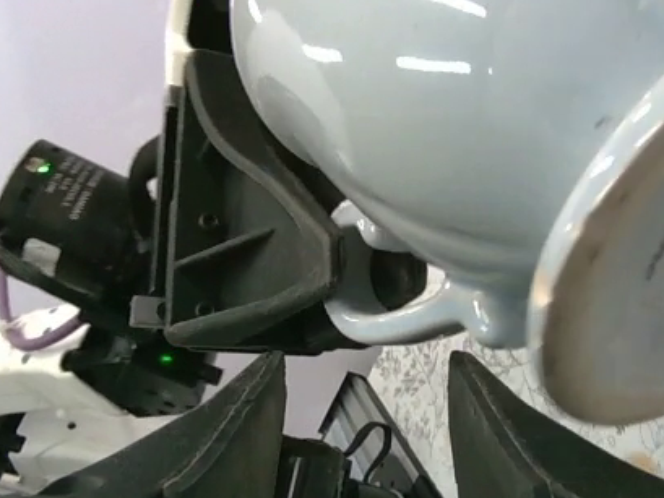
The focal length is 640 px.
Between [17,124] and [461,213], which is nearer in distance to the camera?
[461,213]

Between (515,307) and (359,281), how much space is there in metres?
0.056

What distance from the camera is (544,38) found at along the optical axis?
74 millimetres

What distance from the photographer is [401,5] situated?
0.086 m

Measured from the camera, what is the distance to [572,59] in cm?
7.3

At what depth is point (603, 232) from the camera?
0.065 metres

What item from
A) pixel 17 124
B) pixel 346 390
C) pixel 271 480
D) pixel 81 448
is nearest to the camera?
pixel 271 480

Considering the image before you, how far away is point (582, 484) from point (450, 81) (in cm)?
5.2

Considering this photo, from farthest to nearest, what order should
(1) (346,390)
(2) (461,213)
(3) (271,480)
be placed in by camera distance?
(1) (346,390), (3) (271,480), (2) (461,213)

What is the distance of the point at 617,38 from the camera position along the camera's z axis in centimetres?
7.1

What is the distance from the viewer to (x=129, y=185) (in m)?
0.288

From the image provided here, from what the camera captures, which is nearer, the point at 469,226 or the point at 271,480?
the point at 469,226

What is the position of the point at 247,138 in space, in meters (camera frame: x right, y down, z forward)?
(-0.025, -0.033, 0.194)

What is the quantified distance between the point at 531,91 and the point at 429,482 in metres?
0.542

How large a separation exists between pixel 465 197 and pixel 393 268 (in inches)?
2.49

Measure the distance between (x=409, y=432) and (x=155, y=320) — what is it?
1.596 feet

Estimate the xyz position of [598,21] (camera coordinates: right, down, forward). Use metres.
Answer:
(0.030, -0.026, 0.072)

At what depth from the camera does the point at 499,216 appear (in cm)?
8.6

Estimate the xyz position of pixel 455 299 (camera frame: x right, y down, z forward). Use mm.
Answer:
(21, 9, 109)

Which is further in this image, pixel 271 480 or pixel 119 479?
pixel 271 480

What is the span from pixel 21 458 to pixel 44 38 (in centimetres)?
47.2

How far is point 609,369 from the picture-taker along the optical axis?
0.262 feet

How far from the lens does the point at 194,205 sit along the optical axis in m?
0.209
